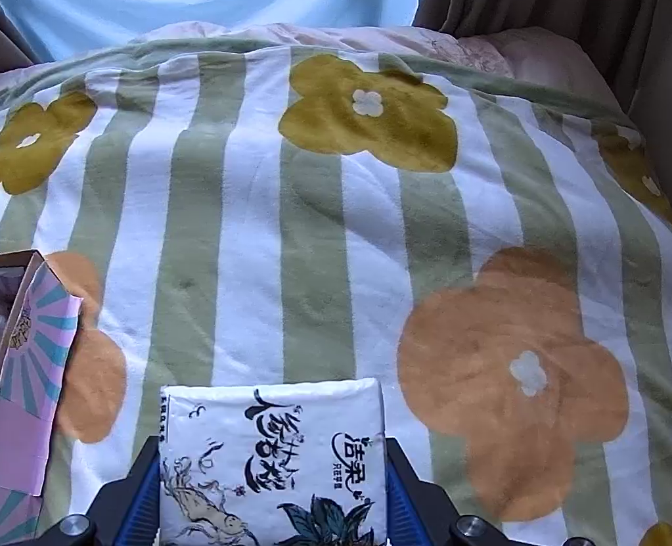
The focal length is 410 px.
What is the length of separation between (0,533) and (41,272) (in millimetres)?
243

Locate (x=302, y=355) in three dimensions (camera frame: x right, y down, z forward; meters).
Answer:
(-0.030, 0.075, 0.360)

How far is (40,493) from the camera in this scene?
0.802 feet

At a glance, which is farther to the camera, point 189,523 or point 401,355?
point 401,355

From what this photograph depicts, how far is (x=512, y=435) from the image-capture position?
314 millimetres

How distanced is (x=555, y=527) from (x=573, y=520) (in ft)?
0.073

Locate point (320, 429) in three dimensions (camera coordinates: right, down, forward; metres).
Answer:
(-0.003, 0.038, 0.094)

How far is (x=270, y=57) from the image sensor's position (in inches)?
22.01

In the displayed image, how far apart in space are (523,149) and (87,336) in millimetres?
550

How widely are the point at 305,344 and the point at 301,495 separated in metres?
0.281

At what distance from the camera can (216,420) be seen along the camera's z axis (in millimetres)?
92

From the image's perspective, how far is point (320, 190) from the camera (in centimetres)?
42.7

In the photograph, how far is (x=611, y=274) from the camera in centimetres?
38.2

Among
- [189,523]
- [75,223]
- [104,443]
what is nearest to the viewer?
[189,523]

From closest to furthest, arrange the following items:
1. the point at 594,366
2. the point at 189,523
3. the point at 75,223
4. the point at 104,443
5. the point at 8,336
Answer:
the point at 189,523 < the point at 8,336 < the point at 104,443 < the point at 594,366 < the point at 75,223

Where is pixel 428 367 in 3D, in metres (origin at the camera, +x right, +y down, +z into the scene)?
(0.088, 0.085, 0.360)

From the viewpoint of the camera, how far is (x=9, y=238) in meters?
0.395

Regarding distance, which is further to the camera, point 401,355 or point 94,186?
point 94,186

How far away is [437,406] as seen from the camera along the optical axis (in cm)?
33.6

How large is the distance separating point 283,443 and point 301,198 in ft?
1.170

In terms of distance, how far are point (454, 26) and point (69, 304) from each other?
0.815 metres

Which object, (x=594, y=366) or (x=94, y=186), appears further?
(x=94, y=186)

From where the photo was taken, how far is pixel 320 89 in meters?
0.517
